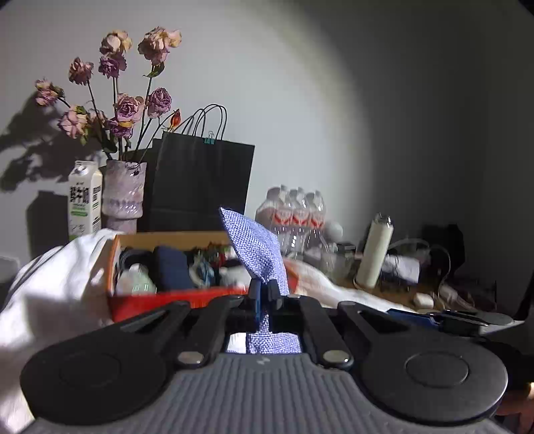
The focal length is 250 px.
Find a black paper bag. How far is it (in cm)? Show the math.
Position in the image: (199, 177)
Endpoints: (153, 180), (246, 194)
Size in the image = √((246 - 153)² + (194 - 180)²) = 94 px
Actual size ≈ 24.6 cm
Distance from the camera = focal length · actual size / size in the image = 250 · 24.6 / 94 = 65.4 cm
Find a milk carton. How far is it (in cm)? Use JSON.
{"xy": [86, 177], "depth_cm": 47.2}
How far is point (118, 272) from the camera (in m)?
0.412
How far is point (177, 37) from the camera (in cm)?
36.6
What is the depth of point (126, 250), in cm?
47.4
